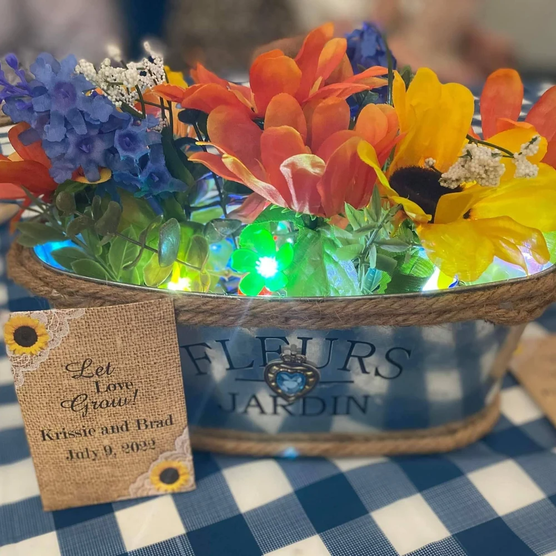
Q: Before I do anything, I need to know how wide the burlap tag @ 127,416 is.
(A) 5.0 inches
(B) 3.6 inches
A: (B) 3.6 inches
